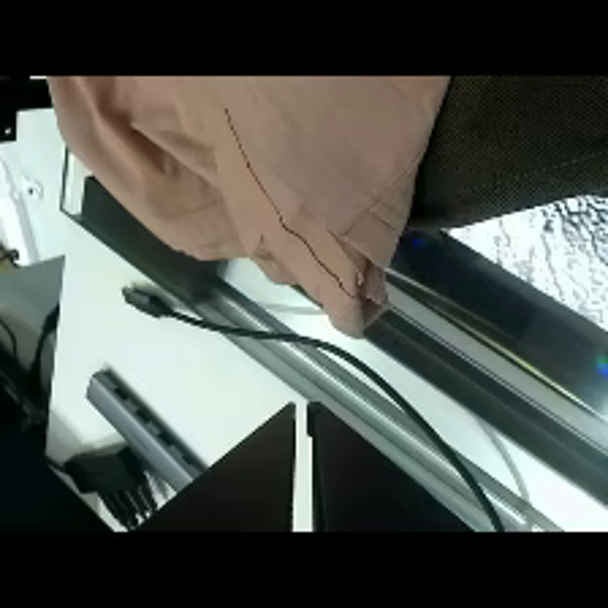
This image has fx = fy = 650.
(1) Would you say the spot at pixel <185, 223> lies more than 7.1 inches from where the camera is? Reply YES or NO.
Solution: YES
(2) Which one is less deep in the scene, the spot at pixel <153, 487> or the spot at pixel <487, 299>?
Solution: The spot at pixel <487, 299>
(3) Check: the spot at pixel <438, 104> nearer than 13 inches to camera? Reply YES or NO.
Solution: YES
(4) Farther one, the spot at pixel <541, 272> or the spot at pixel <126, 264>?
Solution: The spot at pixel <126, 264>
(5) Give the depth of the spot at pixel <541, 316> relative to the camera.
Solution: 10.3 inches
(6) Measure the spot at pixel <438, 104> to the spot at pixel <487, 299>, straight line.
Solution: 3.7 inches
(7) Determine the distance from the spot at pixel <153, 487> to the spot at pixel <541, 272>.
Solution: 12.9 inches
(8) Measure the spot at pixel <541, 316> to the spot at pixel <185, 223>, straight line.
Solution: 6.9 inches
